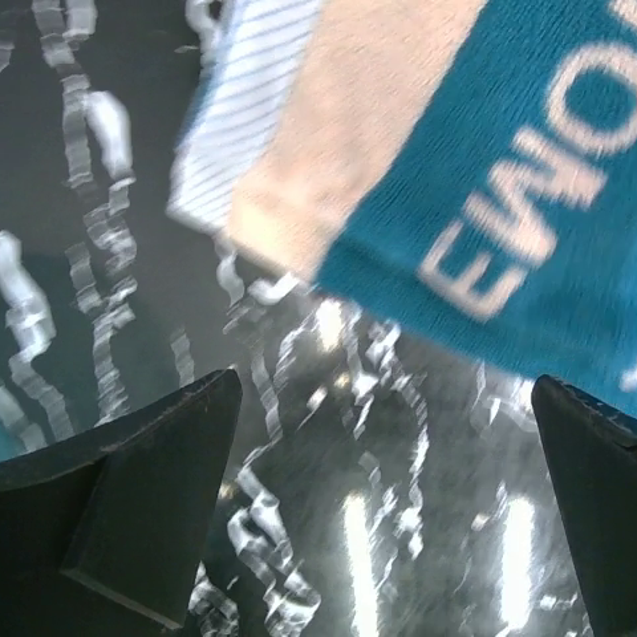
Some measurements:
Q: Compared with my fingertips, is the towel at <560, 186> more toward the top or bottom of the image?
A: Top
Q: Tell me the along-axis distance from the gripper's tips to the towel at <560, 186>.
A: Approximately 5.9 centimeters
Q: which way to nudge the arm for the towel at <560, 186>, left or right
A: Right
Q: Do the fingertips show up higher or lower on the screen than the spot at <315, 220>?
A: Lower
